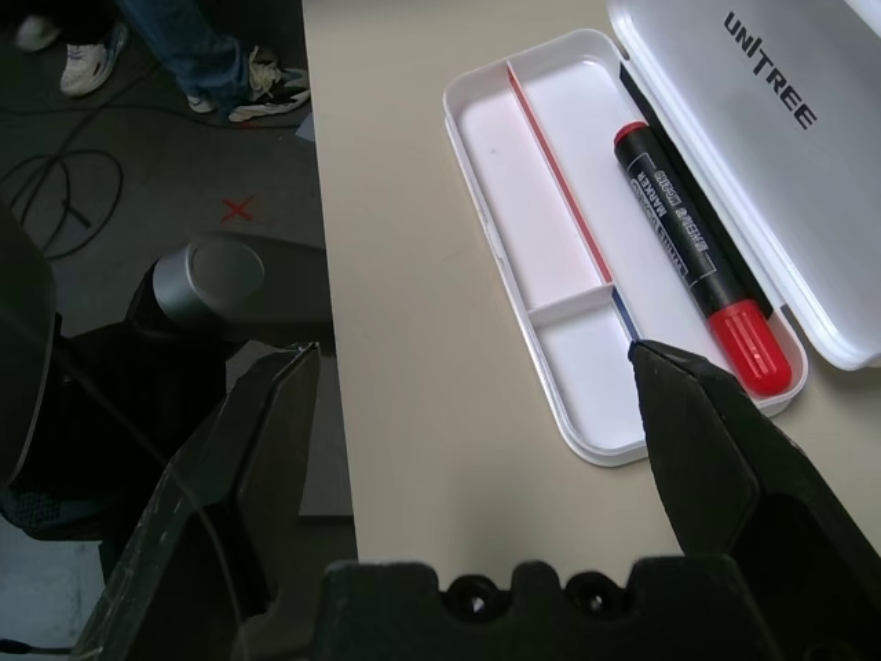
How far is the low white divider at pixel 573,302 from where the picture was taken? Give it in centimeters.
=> Approximately 21.1 cm.
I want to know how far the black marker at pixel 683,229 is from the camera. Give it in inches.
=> About 8.1 in from the camera.
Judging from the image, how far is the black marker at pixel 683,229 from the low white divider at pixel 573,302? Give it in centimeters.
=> Roughly 5.0 cm in a straight line.
